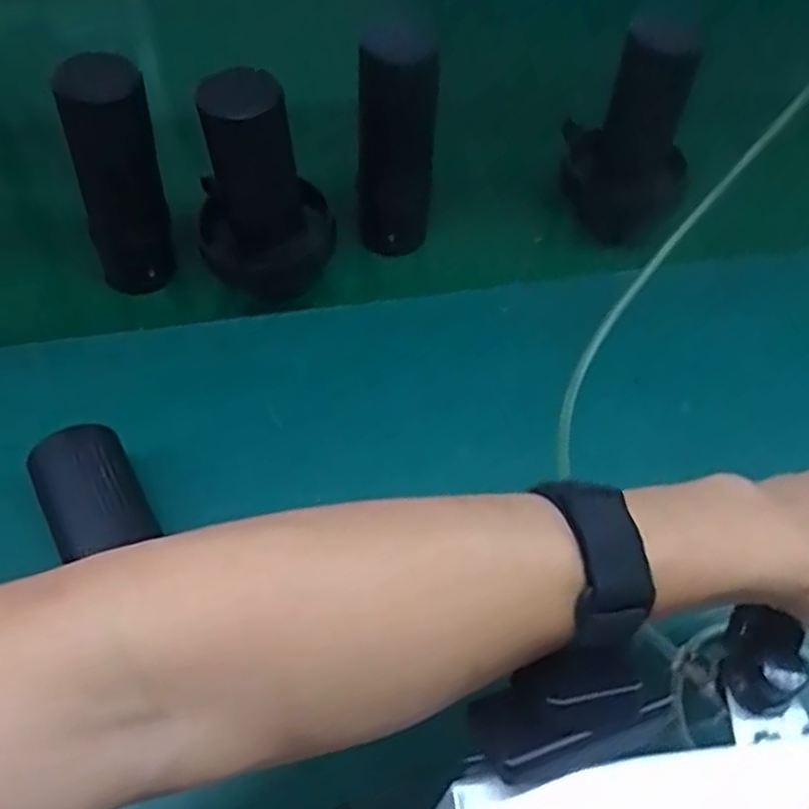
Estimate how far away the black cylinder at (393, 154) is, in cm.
56.7
